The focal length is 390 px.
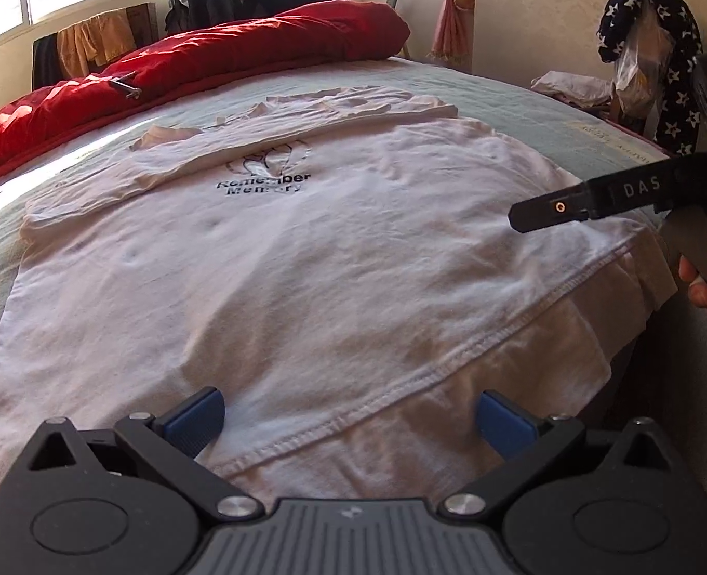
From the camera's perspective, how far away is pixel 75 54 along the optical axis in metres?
1.161

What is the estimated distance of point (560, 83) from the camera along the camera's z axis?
3.621ft

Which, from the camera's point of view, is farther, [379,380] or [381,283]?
[381,283]

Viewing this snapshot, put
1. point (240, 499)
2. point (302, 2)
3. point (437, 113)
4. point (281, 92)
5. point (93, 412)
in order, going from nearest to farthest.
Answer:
point (240, 499)
point (93, 412)
point (437, 113)
point (281, 92)
point (302, 2)

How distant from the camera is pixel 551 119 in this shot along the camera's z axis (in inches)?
18.85

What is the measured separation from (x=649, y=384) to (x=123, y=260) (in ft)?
1.368

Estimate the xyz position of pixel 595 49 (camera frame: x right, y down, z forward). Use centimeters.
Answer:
(103.3, -103.1, 118.5)

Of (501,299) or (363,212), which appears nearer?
(501,299)

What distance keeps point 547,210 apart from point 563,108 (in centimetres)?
53.6

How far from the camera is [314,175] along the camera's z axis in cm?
29.8

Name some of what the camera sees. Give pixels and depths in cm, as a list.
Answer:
- red duvet (174, 80): 68.9 cm
- white t-shirt (278, 273): 19.5 cm

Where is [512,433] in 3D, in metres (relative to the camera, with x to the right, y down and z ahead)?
(0.050, 0.045, 0.107)

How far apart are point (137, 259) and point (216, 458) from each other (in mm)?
150

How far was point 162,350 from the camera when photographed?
157 millimetres

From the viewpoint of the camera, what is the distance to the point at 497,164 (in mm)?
313

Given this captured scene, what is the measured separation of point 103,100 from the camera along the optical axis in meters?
0.624

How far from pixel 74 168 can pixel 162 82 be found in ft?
1.185

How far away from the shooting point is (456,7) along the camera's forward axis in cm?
169.0
